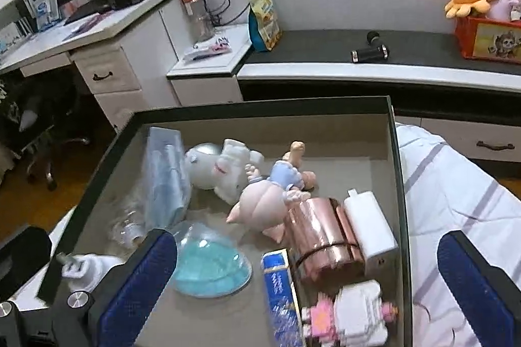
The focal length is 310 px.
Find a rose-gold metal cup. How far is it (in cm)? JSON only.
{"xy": [323, 240], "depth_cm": 19.6}
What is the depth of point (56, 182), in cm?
140.2
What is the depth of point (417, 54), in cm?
101.1
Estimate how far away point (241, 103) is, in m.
0.30
